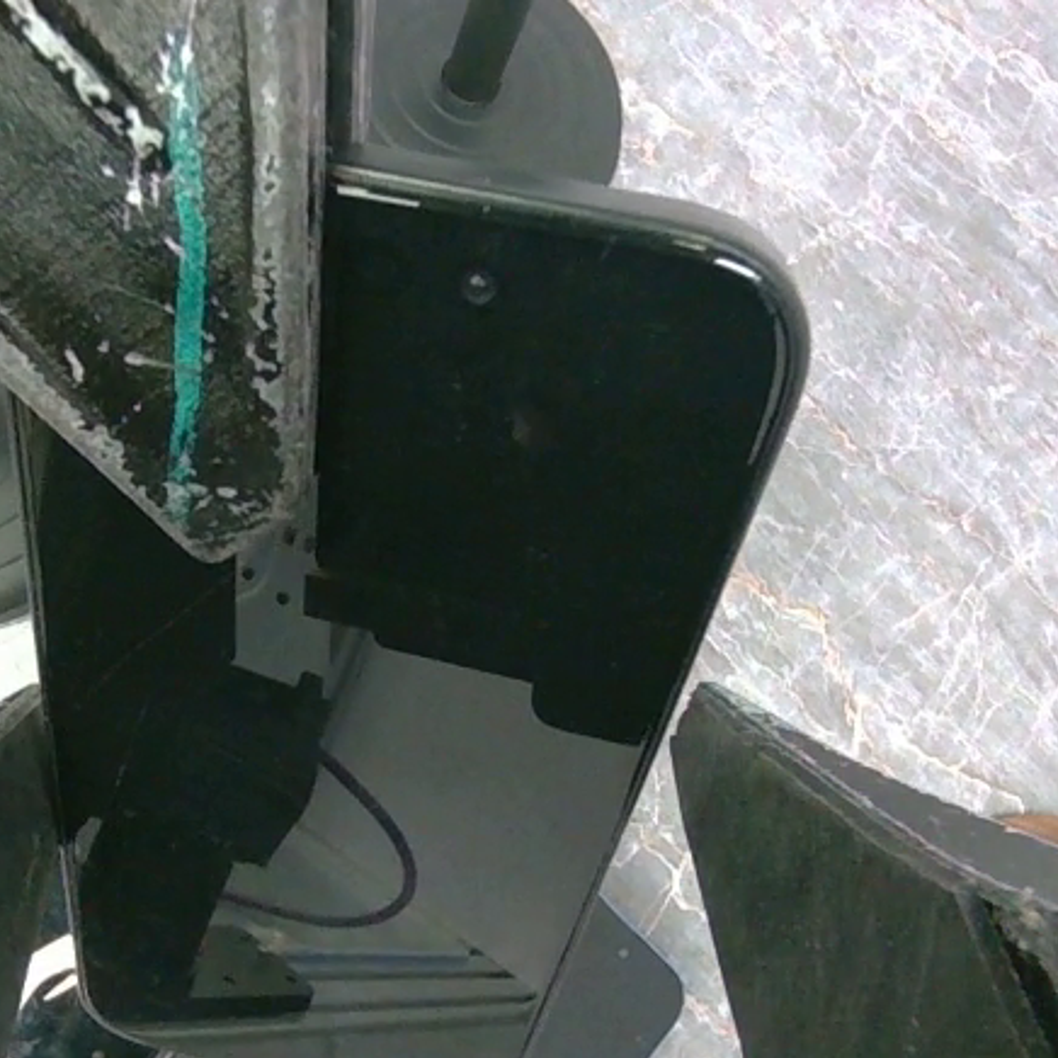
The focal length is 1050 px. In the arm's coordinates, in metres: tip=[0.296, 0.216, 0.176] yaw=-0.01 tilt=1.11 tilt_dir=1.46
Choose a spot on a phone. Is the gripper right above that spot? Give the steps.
Phone: pixel (549, 486)
Where the gripper would land: (372, 703)
Offset right in the picture ≈ 0.007 m
Offset up in the picture ≈ 0.015 m
Picture right, in the arm's axes = (cos(yaw), sin(yaw)) = (cos(-0.01), sin(-0.01)) = (1.000, -0.010)
Picture up, in the arm's axes = (-sin(yaw), cos(yaw)) = (0.010, 1.000)
Move = offset right · picture right + offset up · picture up = 0.007 · (1.000, -0.010) + 0.015 · (0.010, 1.000) = (0.007, 0.015) m
New position = tip + move = (0.296, 0.216) + (0.007, 0.015) = (0.303, 0.231) m
Length of the move = √(0.007² + 0.015²) = 0.017 m
Lined up (within 0.02 m)? 0.017 < 0.02, so yes
